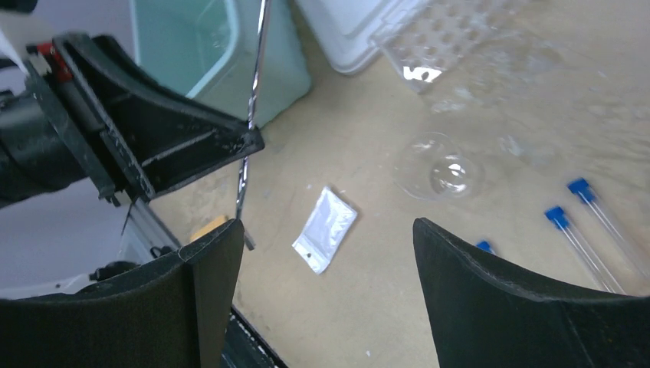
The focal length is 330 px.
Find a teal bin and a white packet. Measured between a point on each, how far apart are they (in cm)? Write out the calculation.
Teal bin: pixel (195, 34), depth ≈ 57.7 cm
White packet: pixel (333, 216), depth ≈ 40.9 cm
Offset across the image ≈ 38.7 cm
Depth offset = 57.7 - 40.9 = 16.8 cm
Total distance = √(offset across the image² + depth offset²) = √(38.7² + 16.8²) = 42.2 cm
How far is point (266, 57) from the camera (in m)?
0.366
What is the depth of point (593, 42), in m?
0.269
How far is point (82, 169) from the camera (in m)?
0.203
